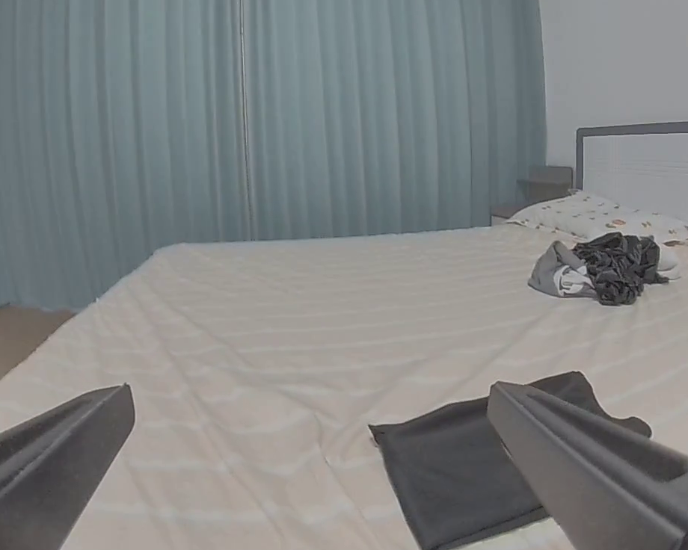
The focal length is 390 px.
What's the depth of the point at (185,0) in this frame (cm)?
Around 152.6 cm.
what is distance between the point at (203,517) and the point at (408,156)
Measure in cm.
Around 188.2 cm.
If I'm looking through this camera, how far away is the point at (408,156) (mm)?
Around 1959 mm.
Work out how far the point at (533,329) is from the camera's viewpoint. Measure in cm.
Around 75.2 cm.
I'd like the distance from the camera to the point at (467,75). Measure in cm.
Around 188.0 cm.
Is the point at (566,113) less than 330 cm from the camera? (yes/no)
Yes.
